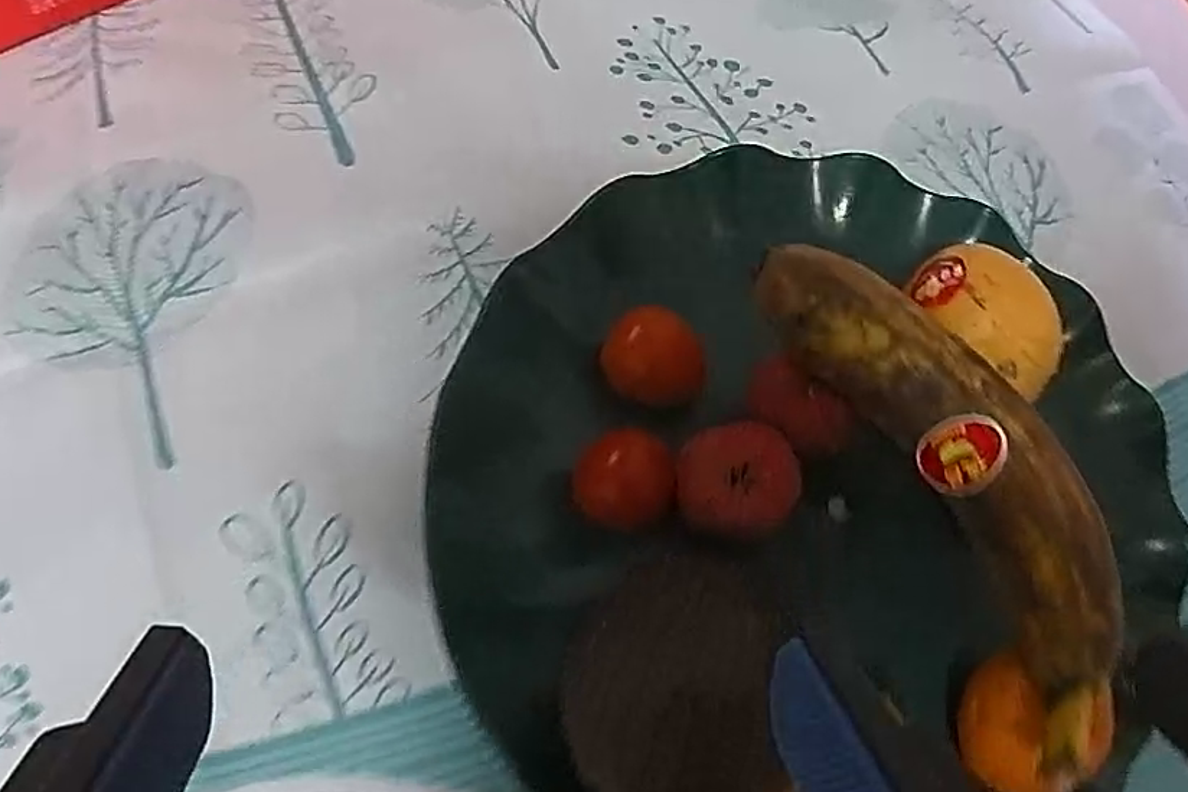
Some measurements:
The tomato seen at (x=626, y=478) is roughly three centimetres across.
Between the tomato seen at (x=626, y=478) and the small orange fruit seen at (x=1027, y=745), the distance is thirteen centimetres.
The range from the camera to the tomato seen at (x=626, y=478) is twenty-three centimetres.
